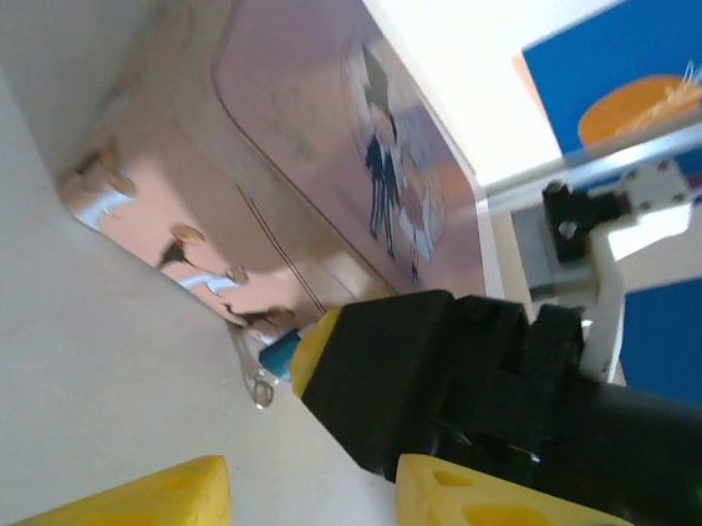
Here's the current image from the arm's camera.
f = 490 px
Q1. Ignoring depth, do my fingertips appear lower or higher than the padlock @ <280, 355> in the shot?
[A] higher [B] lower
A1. B

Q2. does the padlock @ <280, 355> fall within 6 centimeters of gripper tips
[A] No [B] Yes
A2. A

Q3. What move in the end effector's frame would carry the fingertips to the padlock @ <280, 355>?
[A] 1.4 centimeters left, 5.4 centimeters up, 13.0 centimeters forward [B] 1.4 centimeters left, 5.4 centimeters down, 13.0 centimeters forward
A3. B

